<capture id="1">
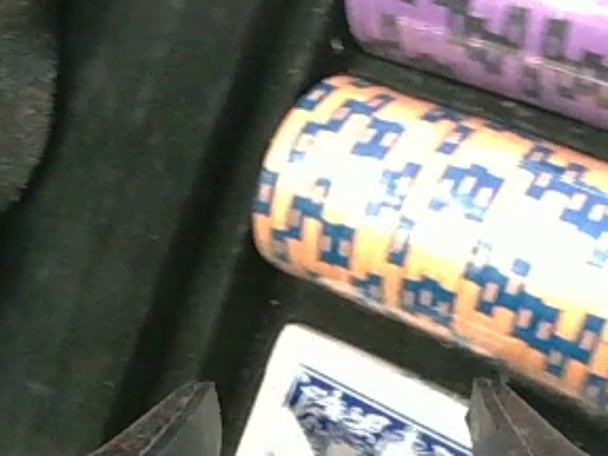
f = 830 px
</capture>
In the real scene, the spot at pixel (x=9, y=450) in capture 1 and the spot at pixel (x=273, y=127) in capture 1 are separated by 8 centimetres, point to point.
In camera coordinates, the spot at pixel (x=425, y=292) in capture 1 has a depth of 14 centimetres.
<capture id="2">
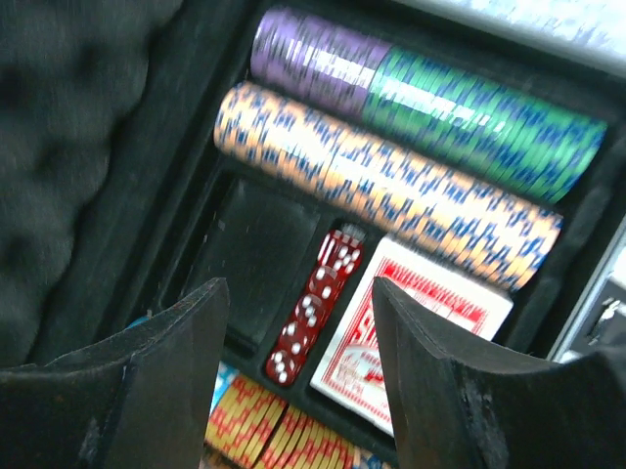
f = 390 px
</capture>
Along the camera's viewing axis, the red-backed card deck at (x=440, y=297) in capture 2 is 18 centimetres out.
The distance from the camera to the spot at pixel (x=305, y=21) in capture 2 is 19 centimetres.
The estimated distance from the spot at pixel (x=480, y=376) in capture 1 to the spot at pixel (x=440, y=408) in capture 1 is 1 centimetre.
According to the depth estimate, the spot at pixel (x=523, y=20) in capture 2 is 20 centimetres from the camera.
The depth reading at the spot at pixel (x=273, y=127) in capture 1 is 15 centimetres.
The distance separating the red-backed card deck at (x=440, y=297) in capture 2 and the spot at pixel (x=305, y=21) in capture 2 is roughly 15 centimetres.
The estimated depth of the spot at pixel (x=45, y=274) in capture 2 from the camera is 20 centimetres.
